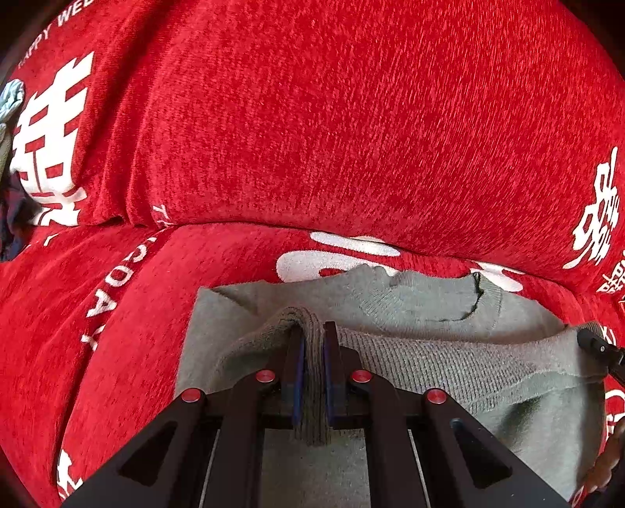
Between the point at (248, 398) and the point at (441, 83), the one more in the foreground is the point at (248, 398).
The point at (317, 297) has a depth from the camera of 0.19 m.
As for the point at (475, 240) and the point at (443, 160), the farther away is the point at (475, 240).
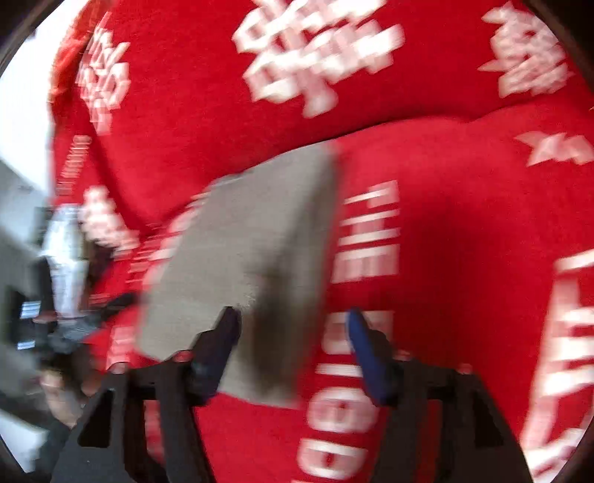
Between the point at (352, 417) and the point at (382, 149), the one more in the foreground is the point at (352, 417).
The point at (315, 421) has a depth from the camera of 0.13 m.
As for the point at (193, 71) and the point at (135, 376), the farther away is the point at (193, 71).
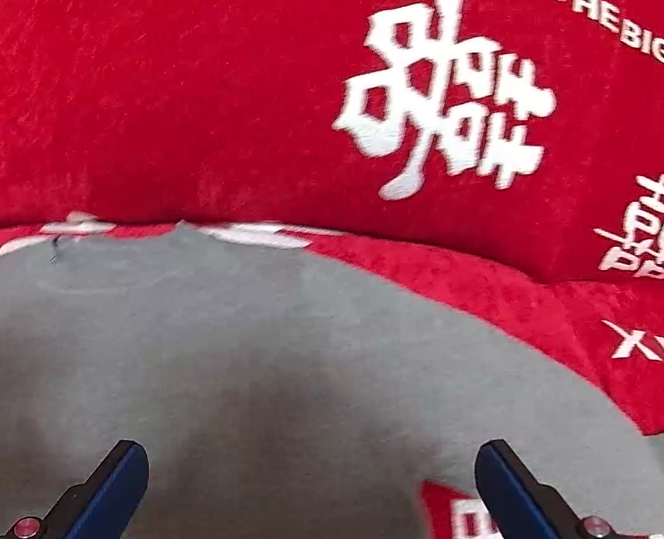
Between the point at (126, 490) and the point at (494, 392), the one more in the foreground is the point at (126, 490).
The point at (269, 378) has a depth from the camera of 0.20 m.
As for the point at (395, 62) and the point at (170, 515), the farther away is the point at (395, 62).
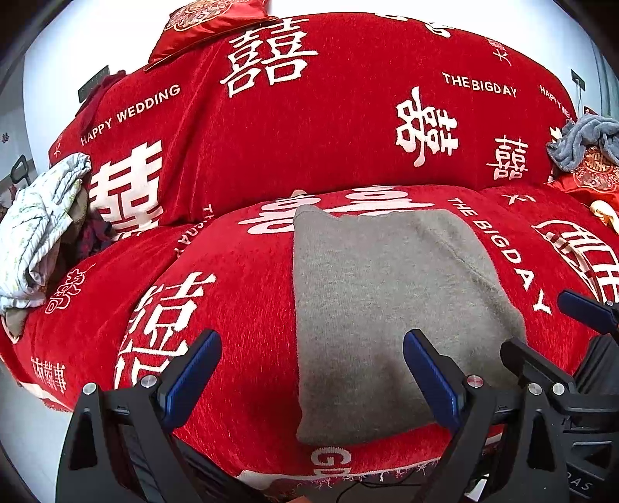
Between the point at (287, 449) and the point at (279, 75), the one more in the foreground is the point at (287, 449).
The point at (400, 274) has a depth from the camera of 0.20 m.
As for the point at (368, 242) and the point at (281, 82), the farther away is the point at (281, 82).
